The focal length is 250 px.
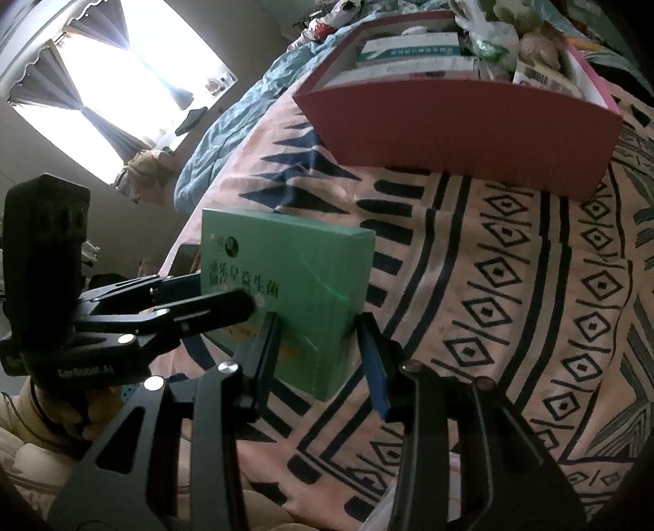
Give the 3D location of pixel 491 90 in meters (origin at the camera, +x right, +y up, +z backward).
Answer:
(0.112, 0.108, -0.106)

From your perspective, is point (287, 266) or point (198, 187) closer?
point (287, 266)

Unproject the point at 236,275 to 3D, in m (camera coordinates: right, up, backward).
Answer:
(-0.042, -0.009, -0.127)

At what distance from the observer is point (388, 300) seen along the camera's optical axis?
0.631ft

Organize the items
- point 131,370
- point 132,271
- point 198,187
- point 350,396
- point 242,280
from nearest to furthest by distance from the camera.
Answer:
point 131,370, point 242,280, point 350,396, point 198,187, point 132,271

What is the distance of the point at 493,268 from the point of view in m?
0.157

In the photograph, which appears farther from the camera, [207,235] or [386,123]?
[386,123]

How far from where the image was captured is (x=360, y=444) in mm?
153

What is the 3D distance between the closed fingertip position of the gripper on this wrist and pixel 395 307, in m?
0.083

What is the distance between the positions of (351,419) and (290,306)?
0.401ft

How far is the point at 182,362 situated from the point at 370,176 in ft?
1.056

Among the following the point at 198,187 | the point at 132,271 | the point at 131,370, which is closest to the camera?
the point at 131,370

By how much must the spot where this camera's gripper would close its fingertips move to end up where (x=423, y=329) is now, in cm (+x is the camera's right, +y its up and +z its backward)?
(7.7, -1.6, -4.1)

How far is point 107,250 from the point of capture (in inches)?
56.72

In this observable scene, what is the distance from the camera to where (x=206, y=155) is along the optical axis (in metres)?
0.824

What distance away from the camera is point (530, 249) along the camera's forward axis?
0.460 feet

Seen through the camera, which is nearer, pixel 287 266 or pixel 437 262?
pixel 287 266

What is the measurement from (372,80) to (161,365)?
42.4cm

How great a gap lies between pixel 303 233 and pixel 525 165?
0.188 metres

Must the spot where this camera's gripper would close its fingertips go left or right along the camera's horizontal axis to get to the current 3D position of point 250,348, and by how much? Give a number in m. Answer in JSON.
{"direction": "left", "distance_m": 0.026}

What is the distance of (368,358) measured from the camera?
0.093 metres

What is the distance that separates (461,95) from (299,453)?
303mm

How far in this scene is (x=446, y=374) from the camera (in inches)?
5.82

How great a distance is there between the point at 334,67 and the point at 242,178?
214 mm

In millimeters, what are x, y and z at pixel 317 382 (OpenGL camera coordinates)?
(0, -61, -114)

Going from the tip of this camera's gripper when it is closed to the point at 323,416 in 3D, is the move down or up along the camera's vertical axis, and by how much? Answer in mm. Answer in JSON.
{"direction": "down", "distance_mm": 92}

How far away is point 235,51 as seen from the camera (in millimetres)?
1624
